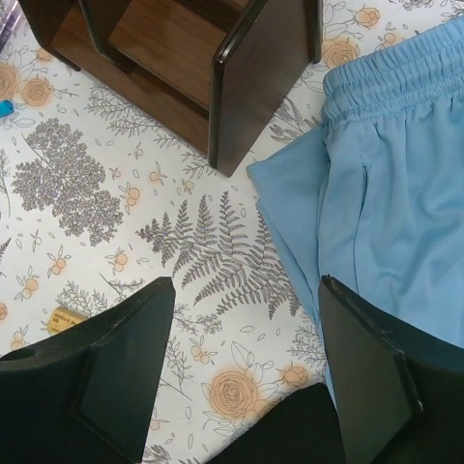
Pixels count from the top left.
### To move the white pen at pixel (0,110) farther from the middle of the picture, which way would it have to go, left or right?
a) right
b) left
b)

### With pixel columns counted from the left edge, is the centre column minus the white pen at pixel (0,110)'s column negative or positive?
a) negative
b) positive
b)

